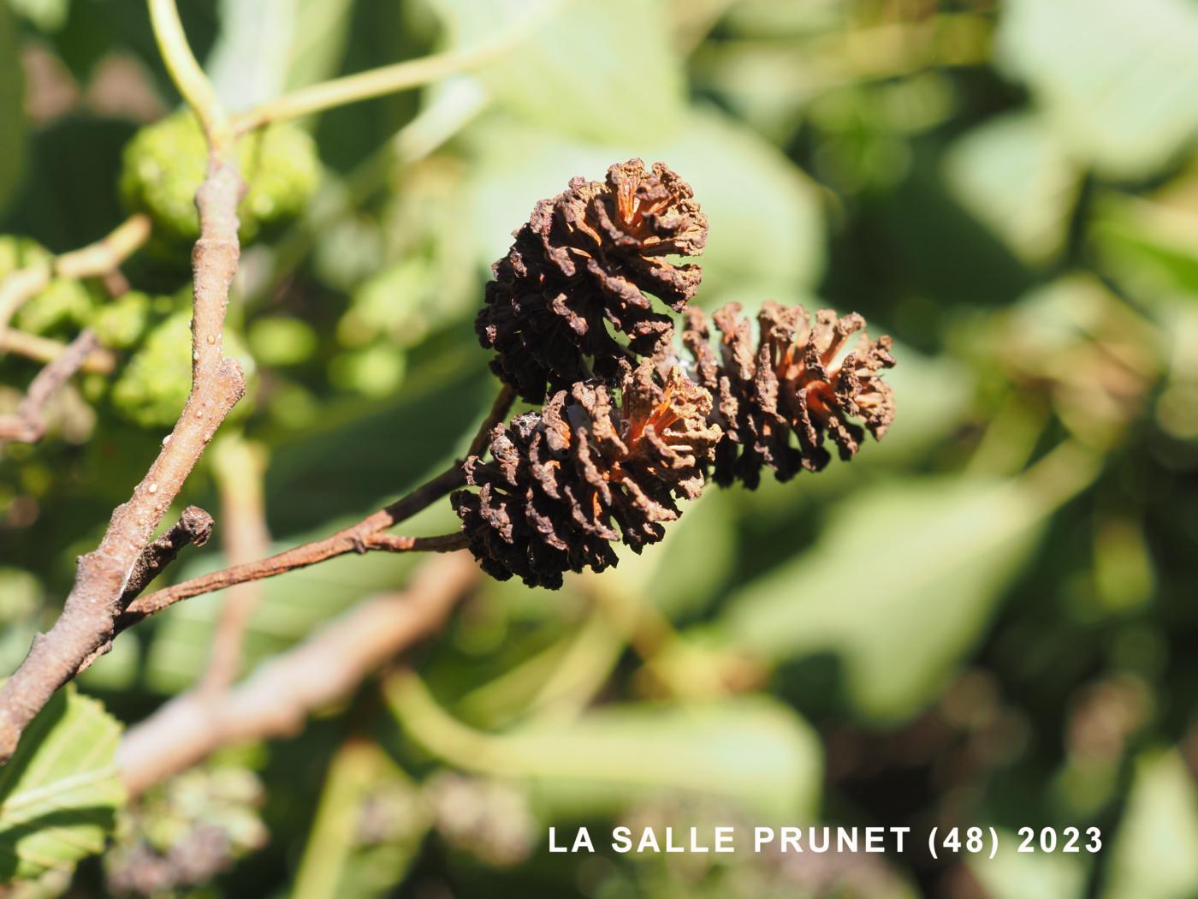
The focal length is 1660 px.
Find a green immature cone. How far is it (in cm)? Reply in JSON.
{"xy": [185, 170], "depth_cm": 12.3}
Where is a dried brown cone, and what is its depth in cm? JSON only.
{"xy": [586, 475], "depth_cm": 9.3}
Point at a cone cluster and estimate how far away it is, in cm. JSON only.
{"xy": [643, 383], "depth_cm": 9.5}
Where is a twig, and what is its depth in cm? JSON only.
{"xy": [335, 542], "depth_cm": 9.5}
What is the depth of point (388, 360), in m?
0.156
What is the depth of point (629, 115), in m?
0.156
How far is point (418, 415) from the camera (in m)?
0.159
